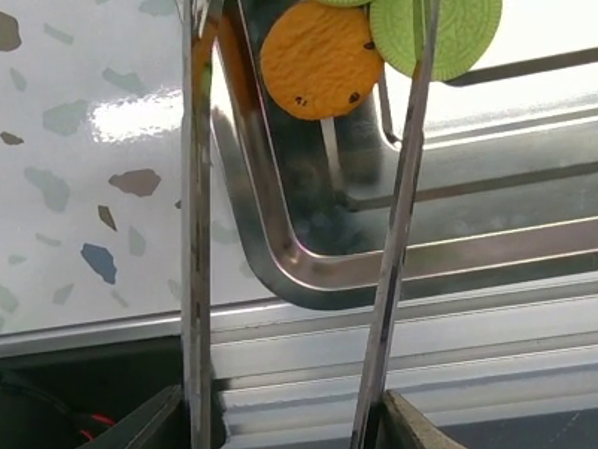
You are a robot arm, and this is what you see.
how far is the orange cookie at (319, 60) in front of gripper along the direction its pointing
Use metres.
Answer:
That'd be 0.120 m.
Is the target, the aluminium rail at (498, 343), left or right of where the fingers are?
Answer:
Right.
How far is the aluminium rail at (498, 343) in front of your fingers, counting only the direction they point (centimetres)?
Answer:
Approximately 9.3 cm.
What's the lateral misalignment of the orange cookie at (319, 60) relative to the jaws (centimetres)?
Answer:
My estimate is 1.1 cm to the right.
